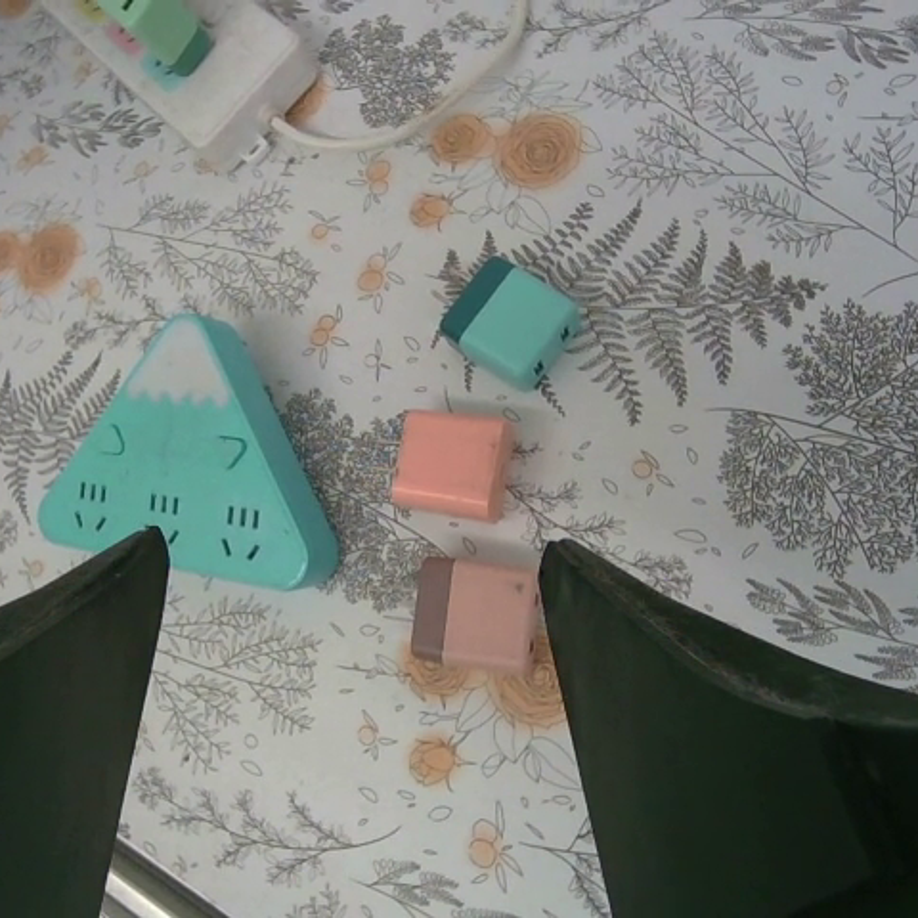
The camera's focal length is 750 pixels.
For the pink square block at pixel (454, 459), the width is 0.043 metres.
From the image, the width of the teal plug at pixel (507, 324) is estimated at 0.049 metres.
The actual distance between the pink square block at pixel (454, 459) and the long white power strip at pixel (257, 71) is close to 0.237 metres.
